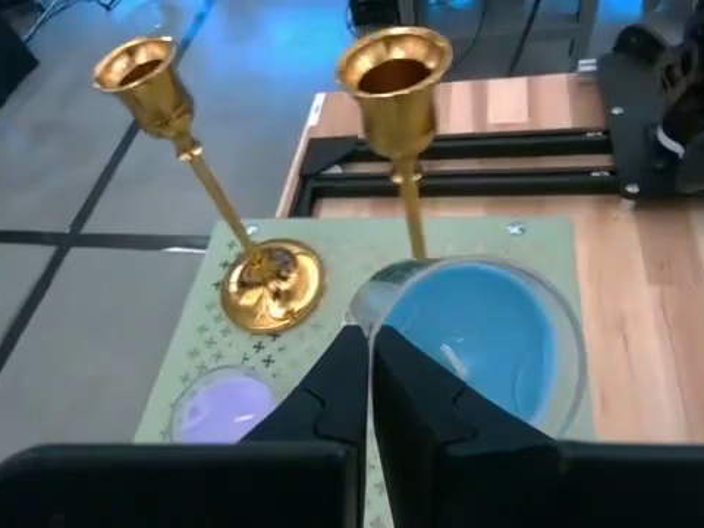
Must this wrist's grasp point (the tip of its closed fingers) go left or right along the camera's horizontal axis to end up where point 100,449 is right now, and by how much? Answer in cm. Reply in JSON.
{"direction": "left", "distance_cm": 2.3}

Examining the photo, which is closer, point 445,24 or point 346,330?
point 346,330

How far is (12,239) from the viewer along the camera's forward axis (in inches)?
83.67

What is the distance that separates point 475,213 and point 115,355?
4.978ft

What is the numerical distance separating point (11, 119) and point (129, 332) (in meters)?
2.11

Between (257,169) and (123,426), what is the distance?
114.7 cm

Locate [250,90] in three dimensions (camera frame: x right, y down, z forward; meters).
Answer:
(-0.530, -0.899, 2.434)

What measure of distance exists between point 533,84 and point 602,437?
16.32 inches

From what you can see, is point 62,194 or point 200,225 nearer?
point 200,225

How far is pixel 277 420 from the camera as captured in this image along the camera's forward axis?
0.06 m

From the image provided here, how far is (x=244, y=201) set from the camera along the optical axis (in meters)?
1.95

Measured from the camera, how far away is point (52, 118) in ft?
8.96

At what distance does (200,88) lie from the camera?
2554 mm

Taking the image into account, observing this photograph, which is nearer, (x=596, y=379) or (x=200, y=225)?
(x=596, y=379)

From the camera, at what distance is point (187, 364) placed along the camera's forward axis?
28.0 cm

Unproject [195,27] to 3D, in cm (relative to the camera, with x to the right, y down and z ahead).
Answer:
(-100.7, -152.4, 300.0)

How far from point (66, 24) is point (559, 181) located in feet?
13.88

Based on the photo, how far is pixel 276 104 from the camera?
230.2 cm

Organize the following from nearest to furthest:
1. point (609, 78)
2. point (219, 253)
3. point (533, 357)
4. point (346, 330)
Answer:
1. point (346, 330)
2. point (533, 357)
3. point (219, 253)
4. point (609, 78)

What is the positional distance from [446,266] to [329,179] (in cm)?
43.6

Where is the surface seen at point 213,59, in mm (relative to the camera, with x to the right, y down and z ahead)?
(-805, -1184, 2708)

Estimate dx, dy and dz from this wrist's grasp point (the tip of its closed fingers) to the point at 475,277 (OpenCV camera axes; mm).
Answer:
(28, -17, 15)

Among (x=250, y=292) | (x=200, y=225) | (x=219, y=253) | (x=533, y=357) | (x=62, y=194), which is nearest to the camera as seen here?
(x=533, y=357)

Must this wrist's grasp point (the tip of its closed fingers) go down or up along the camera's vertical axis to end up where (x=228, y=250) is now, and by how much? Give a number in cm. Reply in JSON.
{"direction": "up", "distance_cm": 3.0}

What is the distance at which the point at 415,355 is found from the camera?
0.291 feet

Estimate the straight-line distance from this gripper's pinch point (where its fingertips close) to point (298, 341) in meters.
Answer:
0.17

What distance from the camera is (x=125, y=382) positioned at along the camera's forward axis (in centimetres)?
153.7
